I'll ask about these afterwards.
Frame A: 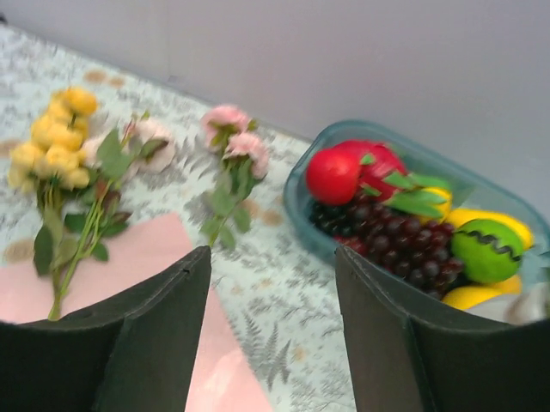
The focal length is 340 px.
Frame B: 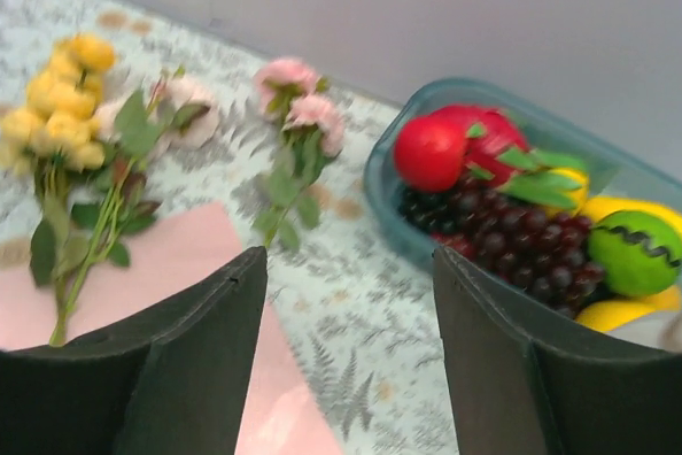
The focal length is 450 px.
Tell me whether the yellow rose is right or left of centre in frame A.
Left
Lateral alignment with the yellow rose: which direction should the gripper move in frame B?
Left
